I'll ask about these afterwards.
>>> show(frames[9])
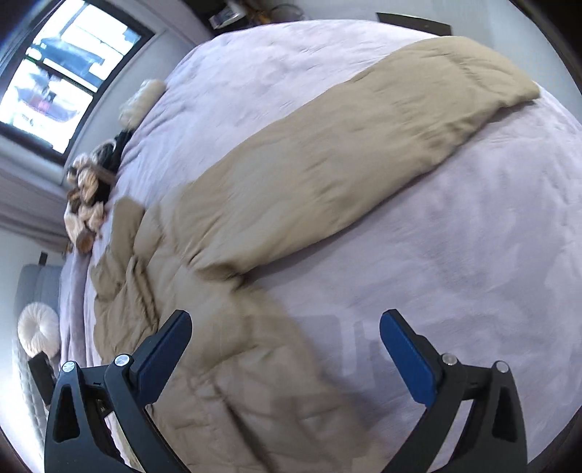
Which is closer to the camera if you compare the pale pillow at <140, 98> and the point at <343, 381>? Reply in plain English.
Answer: Between the pale pillow at <140, 98> and the point at <343, 381>, the one closer to the camera is the point at <343, 381>.
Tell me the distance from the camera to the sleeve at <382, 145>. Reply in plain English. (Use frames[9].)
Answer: The camera sees the sleeve at <382, 145> at a depth of 14 centimeters.
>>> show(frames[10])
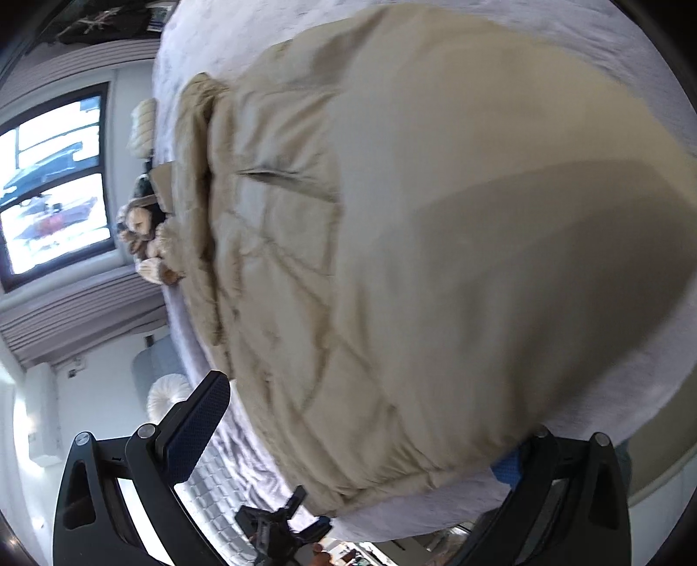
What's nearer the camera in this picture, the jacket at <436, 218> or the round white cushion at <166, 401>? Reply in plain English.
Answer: Between the jacket at <436, 218> and the round white cushion at <166, 401>, the one closer to the camera is the jacket.
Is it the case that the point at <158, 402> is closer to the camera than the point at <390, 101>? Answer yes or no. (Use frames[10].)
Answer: no
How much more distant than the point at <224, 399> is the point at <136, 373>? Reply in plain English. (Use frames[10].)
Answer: How much farther the point at <136, 373> is than the point at <224, 399> from the camera: 135 centimeters.
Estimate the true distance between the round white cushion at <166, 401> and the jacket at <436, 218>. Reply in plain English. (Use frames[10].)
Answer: Going straight from the round white cushion at <166, 401> to the jacket at <436, 218> covers 161 centimeters.
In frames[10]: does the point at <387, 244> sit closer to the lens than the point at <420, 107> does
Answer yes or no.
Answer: no
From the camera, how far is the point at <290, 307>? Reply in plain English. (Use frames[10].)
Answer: The photo places the point at <290, 307> at a depth of 15 centimeters.
